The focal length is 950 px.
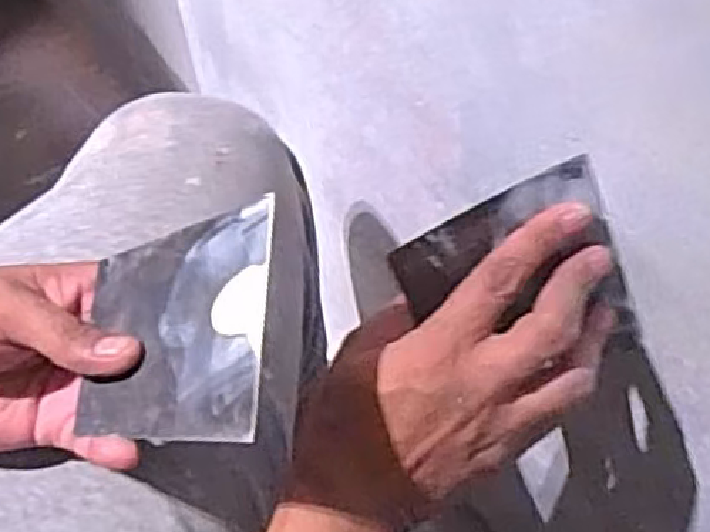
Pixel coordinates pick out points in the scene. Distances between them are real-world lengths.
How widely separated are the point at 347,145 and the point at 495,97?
0.588ft

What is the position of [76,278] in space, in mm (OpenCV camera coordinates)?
(-124, 5, 421)

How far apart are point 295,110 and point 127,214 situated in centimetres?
18.6

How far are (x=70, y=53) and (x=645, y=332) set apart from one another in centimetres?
92.6

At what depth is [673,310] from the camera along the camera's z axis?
16.66 inches

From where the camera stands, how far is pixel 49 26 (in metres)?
1.172

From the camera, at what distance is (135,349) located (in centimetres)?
38.8

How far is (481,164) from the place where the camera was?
18.91 inches

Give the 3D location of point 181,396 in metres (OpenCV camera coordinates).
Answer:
(-0.067, 0.050, 0.367)

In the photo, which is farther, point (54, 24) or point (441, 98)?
point (54, 24)

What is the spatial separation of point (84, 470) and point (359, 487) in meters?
0.126

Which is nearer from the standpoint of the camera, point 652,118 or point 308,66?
point 652,118

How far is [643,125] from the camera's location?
1.185 ft

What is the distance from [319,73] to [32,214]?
0.188 meters

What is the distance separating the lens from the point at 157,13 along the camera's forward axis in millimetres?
982

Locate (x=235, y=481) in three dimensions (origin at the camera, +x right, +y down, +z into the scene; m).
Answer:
(-0.057, 0.103, 0.452)

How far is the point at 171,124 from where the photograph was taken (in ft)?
1.577

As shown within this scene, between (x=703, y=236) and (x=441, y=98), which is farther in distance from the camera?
(x=441, y=98)

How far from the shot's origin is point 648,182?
0.382 meters

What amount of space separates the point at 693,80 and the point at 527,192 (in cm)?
10.6

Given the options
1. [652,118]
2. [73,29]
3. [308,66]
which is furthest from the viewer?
[73,29]

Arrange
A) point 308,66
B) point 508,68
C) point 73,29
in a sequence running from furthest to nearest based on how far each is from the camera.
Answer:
point 73,29
point 308,66
point 508,68

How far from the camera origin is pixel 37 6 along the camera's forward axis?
1170 mm
